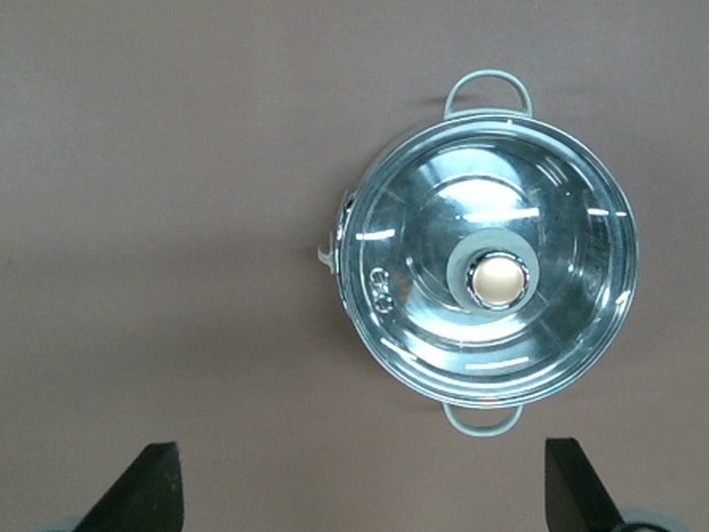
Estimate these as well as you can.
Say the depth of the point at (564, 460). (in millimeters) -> 134
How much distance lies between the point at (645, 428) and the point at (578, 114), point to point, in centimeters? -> 34.4
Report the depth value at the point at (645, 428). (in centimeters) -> 65.2
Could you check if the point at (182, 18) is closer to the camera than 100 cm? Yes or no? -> yes
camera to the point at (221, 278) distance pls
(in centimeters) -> 65.7
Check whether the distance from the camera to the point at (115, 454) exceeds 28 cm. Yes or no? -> yes
